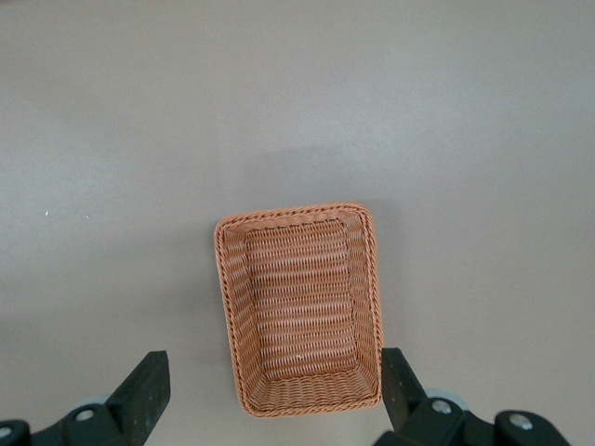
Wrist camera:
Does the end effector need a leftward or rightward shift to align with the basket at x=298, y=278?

Right for the basket at x=298, y=278.

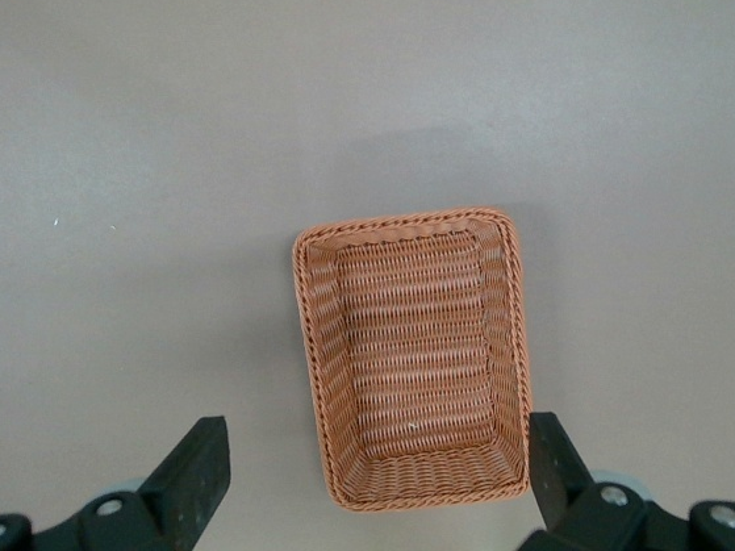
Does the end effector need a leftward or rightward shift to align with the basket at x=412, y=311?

Right for the basket at x=412, y=311.

